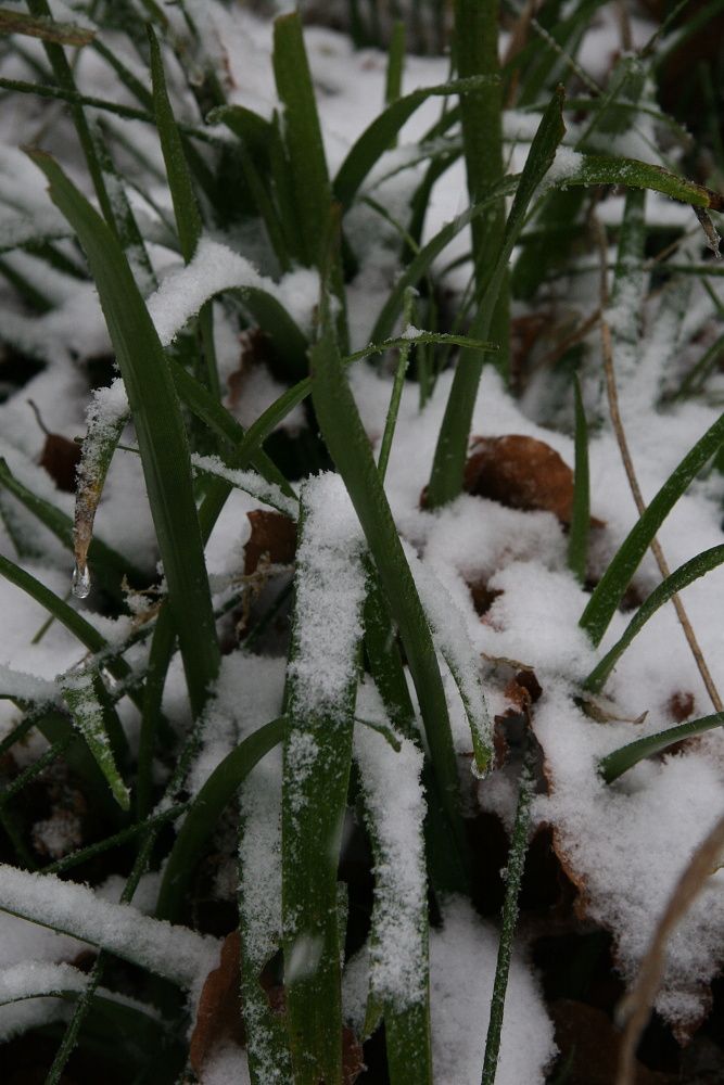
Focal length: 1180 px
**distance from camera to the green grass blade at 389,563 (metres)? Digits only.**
0.299

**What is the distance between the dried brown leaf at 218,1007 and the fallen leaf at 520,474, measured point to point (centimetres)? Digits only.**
21.0

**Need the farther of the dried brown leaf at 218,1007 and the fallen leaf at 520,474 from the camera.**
fallen leaf

